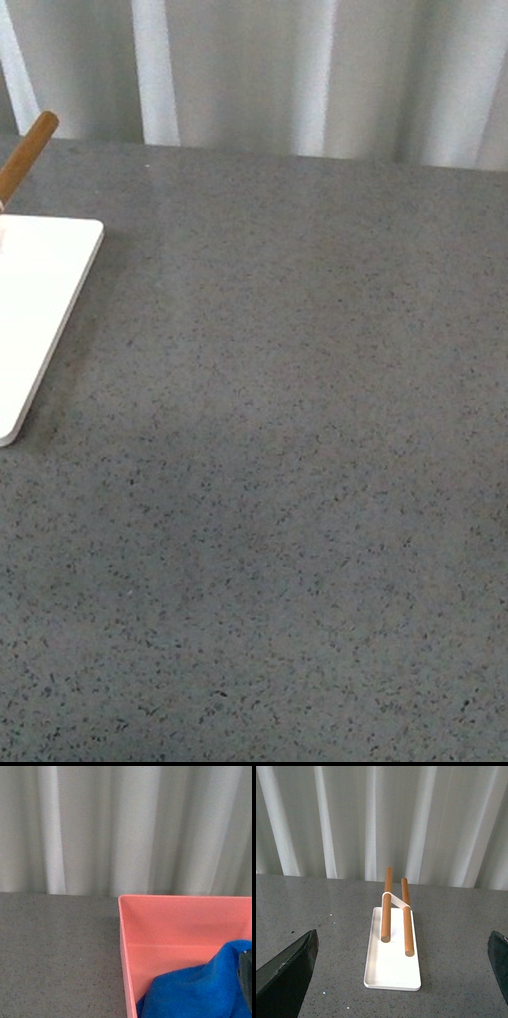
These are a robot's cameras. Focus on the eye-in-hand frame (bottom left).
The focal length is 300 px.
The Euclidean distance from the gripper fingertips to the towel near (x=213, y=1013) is 31 cm.
